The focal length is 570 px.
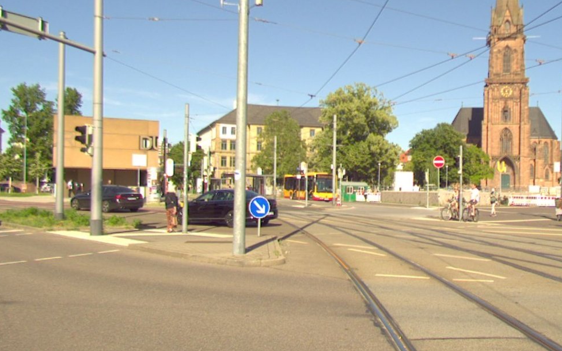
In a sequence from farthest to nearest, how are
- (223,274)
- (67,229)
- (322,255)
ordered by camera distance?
(67,229) → (322,255) → (223,274)

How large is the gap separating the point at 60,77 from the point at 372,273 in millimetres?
17700

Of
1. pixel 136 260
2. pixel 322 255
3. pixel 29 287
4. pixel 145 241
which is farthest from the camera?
pixel 145 241

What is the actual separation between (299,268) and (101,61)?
10.5 metres

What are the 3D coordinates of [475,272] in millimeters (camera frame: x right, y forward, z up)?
(3490, 9922, -1703)

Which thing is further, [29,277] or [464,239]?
[464,239]

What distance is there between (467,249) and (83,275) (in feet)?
29.8

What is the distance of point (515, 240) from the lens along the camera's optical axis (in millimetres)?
17078

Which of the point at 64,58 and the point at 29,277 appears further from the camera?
the point at 64,58

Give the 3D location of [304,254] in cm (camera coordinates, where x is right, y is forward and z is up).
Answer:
(58, 1303, -174)

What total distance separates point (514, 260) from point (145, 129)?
166ft

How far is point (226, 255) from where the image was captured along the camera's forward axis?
12015 millimetres

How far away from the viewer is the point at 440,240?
17.3 meters

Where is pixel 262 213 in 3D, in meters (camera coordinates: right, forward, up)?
(-0.47, 16.50, -1.04)

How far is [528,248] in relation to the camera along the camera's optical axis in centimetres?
1455

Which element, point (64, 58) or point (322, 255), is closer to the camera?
point (322, 255)

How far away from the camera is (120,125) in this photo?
2281 inches

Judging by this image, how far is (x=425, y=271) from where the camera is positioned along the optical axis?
33.3 ft

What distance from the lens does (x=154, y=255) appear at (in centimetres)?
1307

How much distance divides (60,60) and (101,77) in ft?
21.9

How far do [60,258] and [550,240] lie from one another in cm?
1396

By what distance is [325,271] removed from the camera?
33.2 feet

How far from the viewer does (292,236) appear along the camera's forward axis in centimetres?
1881
